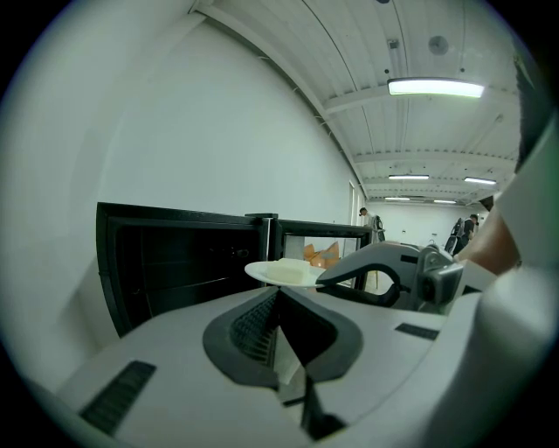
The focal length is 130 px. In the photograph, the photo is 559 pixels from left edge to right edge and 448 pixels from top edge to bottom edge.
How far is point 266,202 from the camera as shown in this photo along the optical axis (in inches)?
39.97

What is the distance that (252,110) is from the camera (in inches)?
32.24

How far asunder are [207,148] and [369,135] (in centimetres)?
261.9

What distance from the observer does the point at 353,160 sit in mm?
2597

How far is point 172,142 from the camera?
0.487m

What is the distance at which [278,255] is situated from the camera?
1.048 ft

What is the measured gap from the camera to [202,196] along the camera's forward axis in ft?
2.139

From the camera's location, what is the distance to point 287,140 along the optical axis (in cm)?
114.2

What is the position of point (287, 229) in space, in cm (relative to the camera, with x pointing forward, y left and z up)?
(33.1, -2.0, -1.5)

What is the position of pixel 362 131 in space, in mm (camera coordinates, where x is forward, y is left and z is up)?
(1803, -1448, 1609)

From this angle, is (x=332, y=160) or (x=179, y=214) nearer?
(x=179, y=214)

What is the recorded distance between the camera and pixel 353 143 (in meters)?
2.196

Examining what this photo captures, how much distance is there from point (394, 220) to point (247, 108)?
198.49 inches

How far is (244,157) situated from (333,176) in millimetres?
1675

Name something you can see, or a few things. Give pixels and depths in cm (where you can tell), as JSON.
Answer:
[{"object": "block", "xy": [294, 270], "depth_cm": 17.2}, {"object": "plate", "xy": [262, 272]}]

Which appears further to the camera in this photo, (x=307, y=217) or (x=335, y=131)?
(x=335, y=131)

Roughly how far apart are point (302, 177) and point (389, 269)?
4.504ft

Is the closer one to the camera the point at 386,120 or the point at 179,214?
the point at 179,214
